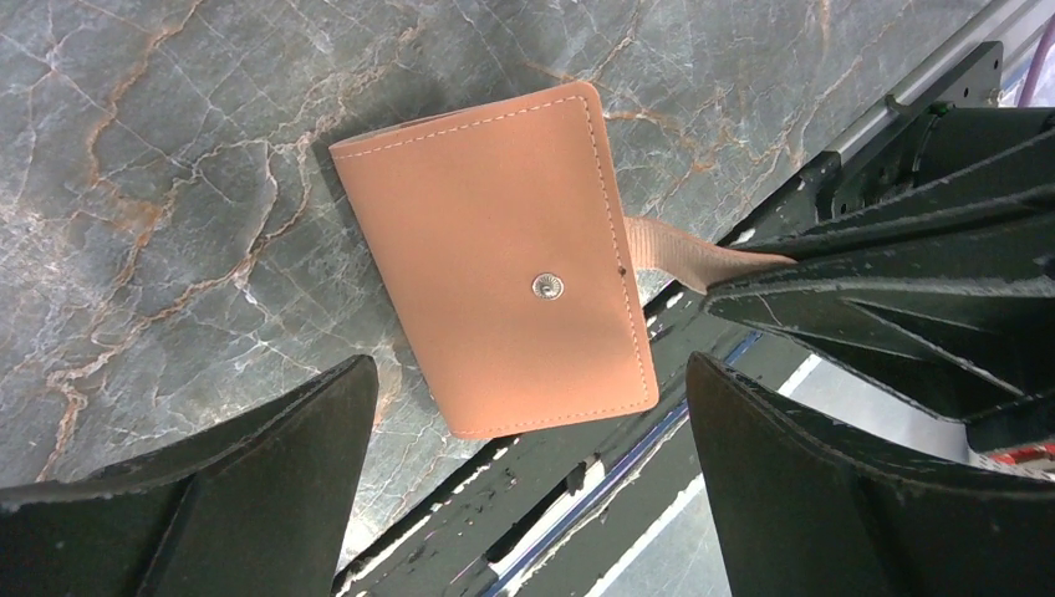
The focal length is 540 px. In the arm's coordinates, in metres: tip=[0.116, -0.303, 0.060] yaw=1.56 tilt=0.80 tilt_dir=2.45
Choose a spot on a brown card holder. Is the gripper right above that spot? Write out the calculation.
Brown card holder: at (482, 183)
Where the gripper would land: (492, 344)
Offset right in the image ≈ -0.007 m
Offset up in the image ≈ 0.049 m
Image right, in the arm's axes = (cos(yaw), sin(yaw)) = (cos(1.56), sin(1.56)) = (0.011, 1.000)
Image up, in the arm's axes = (-sin(yaw), cos(yaw)) = (-1.000, 0.011)
Move = offset right × image right + offset up × image up = -0.007 × (0.011, 1.000) + 0.049 × (-1.000, 0.011) = (-0.049, -0.006) m
Target = tip + move = (0.116, -0.303) + (-0.049, -0.006) = (0.067, -0.309) m
Length of the move = √((-0.049)² + (-0.006)²) = 0.049 m
Lined up (within 0.02 m)? 0.049 ≥ 0.02, so no
